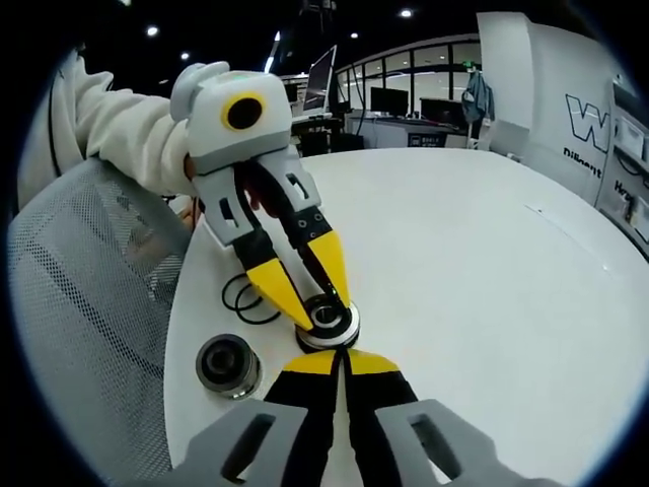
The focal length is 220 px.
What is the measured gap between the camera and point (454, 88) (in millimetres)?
2365

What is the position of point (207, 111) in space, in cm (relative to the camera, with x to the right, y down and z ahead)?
(-7.4, -8.0, 8.9)

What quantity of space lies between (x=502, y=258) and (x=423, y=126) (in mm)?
2117

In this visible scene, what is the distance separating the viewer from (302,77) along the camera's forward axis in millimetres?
4274

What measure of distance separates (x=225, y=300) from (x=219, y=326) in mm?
27

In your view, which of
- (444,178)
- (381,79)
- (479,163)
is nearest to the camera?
(444,178)

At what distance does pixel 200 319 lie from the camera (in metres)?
0.147

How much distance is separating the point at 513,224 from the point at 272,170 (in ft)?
1.068

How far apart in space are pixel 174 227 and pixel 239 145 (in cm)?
20.8

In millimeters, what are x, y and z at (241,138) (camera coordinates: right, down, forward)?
(-61, -72, 117)

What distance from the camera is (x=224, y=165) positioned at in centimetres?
13.1

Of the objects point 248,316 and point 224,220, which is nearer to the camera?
point 224,220

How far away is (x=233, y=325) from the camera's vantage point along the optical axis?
0.145 metres

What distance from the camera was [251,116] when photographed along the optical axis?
110 millimetres

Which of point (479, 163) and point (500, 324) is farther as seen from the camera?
point (479, 163)

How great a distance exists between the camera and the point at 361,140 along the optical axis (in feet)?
7.516

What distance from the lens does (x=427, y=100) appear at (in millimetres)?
2591

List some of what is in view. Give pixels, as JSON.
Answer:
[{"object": "black rubber ring", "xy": [276, 317]}]
